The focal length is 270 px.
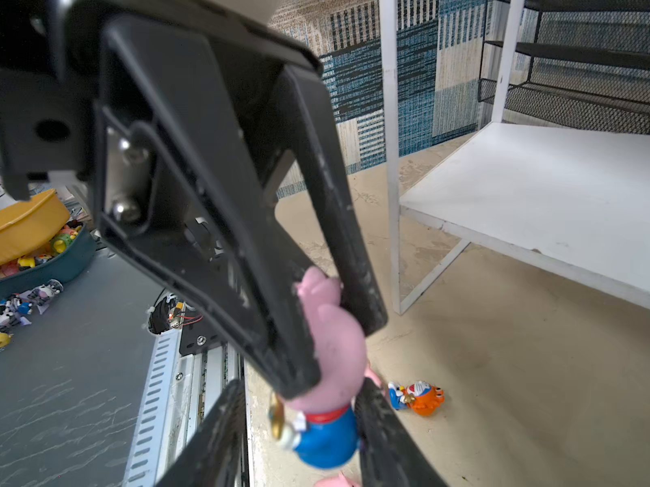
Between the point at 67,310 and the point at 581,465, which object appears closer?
the point at 581,465

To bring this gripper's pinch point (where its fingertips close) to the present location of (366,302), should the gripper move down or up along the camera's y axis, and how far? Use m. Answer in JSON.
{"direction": "up", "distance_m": 0.033}

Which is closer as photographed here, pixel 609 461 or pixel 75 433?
pixel 609 461

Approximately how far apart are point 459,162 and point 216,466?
1.057 feet

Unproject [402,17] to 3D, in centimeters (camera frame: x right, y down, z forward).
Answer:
(16.4, -45.9, 60.5)

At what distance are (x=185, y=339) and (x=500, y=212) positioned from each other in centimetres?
41.7

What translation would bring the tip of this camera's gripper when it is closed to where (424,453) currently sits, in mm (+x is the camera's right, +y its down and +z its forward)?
(100, 131, 169)

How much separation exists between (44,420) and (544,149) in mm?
675

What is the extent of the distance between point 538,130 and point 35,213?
0.828 metres

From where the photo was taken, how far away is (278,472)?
0.269 metres

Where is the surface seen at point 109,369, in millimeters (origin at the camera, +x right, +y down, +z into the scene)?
(-320, 175, 382)

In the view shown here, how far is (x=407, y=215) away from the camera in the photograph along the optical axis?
0.881 feet

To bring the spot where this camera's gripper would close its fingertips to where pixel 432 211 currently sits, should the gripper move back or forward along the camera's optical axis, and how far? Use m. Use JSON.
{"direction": "forward", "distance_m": 0.158}

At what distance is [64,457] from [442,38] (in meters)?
0.959

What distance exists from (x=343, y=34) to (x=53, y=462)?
2.655ft

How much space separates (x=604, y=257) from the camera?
0.618ft

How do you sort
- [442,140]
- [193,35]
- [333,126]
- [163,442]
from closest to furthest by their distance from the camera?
[193,35], [333,126], [163,442], [442,140]

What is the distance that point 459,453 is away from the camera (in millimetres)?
261

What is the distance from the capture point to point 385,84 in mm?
209

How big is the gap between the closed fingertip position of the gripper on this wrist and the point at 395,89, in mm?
202

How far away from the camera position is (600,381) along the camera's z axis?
287mm

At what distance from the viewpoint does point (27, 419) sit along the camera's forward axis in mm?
345

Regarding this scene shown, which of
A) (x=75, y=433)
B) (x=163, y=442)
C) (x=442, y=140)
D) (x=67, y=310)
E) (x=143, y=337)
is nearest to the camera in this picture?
(x=163, y=442)

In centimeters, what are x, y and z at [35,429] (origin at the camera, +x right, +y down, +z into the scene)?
(-38.4, 23.2, 33.3)

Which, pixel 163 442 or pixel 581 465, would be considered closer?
pixel 581 465

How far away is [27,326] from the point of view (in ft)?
1.580

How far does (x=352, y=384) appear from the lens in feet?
0.230
